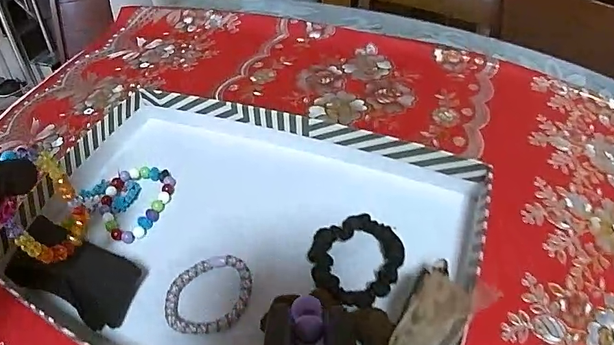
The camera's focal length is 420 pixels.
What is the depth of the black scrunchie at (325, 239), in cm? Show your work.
Physical span ≈ 6.1 cm
Edge pixels: (314, 236), (394, 282)
Span in the image = sqrt((394 - 314)^2 + (282 - 236)^2) = 92 px
Distance = focal length * physical span / span in the image = 420 * 6.1 / 92 = 27.8 cm
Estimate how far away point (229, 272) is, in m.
0.28
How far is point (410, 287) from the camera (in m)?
0.27
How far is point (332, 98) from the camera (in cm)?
41.4
